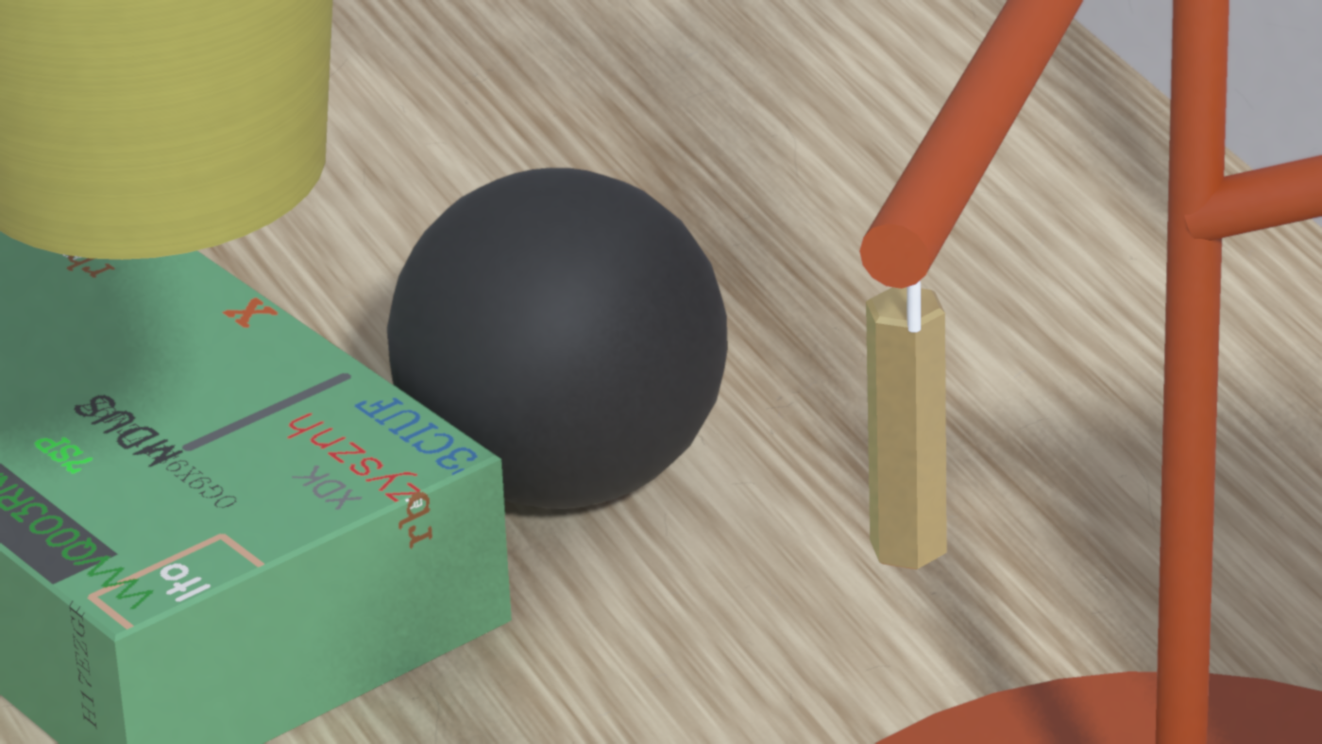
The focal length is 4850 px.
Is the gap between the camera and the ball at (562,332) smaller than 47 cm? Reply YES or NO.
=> NO
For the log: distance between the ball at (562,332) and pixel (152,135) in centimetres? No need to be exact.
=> It's about 21 cm.
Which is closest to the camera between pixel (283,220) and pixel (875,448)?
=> Pixel (875,448), by the look of it.
